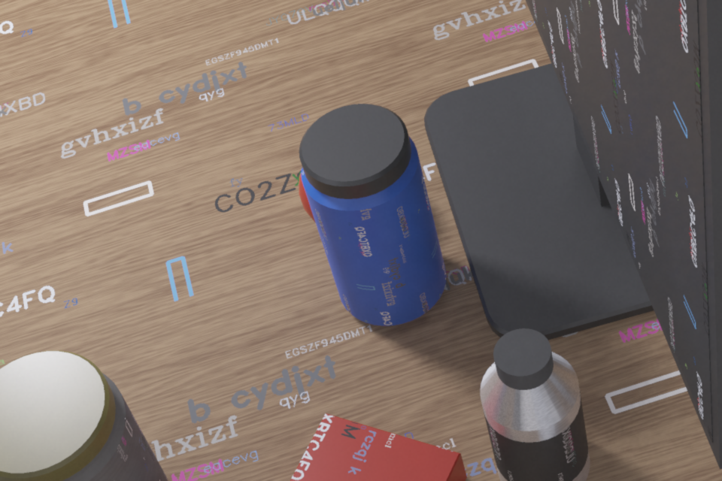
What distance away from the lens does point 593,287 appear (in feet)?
3.18

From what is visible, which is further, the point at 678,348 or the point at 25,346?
the point at 25,346

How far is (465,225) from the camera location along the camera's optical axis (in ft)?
3.35

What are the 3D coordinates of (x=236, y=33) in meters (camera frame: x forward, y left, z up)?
(1.192, 0.093, 0.155)

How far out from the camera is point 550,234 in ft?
3.29

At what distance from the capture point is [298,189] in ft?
3.39

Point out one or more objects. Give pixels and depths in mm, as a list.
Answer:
- jar [373, 213]: 904 mm

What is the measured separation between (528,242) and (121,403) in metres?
0.28

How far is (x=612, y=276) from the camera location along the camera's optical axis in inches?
38.28

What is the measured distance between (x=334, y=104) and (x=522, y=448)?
0.36 meters

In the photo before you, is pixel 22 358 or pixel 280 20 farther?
pixel 280 20

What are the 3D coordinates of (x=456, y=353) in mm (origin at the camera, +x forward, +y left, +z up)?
(970, -58, -69)

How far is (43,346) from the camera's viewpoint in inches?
40.75

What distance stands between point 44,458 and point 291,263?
260 mm

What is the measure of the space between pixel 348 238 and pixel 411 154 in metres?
0.06

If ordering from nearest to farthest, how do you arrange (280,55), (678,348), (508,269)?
(678,348) → (508,269) → (280,55)

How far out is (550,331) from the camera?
37.67 inches

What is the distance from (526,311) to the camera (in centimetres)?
96.8
